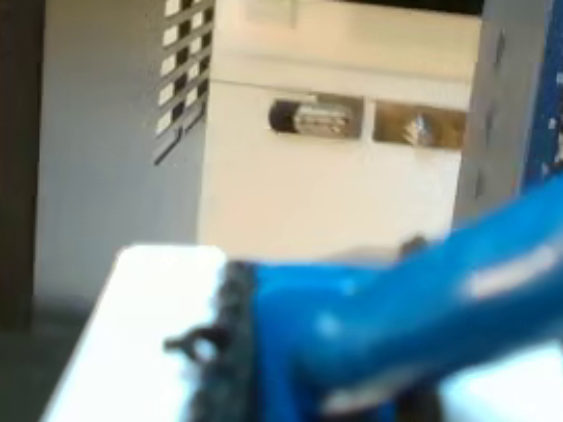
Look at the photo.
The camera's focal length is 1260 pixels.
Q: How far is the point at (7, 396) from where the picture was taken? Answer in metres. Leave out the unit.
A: 0.084
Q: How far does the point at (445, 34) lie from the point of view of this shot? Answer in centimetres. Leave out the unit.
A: 309.7
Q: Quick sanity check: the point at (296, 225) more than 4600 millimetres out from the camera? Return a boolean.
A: False
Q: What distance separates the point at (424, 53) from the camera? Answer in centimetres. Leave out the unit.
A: 310.8
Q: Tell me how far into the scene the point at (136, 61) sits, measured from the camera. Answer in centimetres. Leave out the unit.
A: 54.6
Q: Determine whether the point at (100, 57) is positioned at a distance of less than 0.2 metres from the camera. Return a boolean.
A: False
